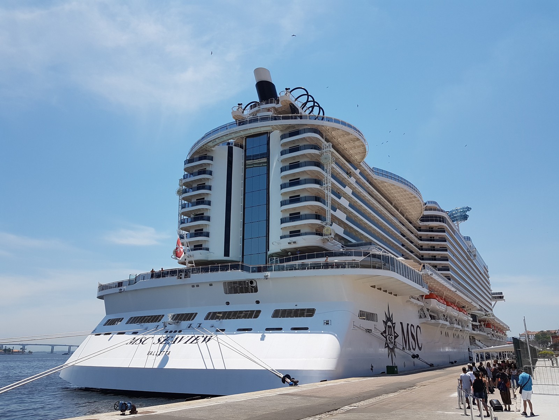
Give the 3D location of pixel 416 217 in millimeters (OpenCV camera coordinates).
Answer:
(22211, 1273, 68312)

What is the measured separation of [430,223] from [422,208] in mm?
7585

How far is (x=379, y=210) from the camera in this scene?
51.7 meters

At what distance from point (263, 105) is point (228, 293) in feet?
72.2

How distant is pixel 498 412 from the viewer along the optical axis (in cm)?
1384

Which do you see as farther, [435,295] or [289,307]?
[435,295]

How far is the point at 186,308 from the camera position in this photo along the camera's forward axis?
31.0 meters

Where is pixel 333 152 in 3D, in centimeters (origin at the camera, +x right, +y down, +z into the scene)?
(513, -549, 4031)

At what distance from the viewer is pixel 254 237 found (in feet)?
122

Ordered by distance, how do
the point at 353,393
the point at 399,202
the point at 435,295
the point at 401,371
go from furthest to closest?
the point at 399,202 > the point at 435,295 > the point at 401,371 > the point at 353,393

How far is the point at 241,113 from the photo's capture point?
45.2 m

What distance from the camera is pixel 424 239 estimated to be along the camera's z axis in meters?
71.0

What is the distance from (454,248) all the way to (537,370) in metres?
50.8

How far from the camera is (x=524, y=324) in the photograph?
19.3 meters

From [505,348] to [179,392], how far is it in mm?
19640

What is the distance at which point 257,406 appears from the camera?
1405 centimetres

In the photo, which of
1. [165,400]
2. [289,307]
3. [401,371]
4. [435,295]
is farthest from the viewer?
[435,295]

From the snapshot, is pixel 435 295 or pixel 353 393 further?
pixel 435 295

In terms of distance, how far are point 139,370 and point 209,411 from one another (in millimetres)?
14521

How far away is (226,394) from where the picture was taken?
2283 cm

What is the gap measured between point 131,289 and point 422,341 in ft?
96.0

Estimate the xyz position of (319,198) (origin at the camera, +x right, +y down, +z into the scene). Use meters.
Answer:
(3.39, -0.93, 35.75)

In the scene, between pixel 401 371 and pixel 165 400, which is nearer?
pixel 165 400
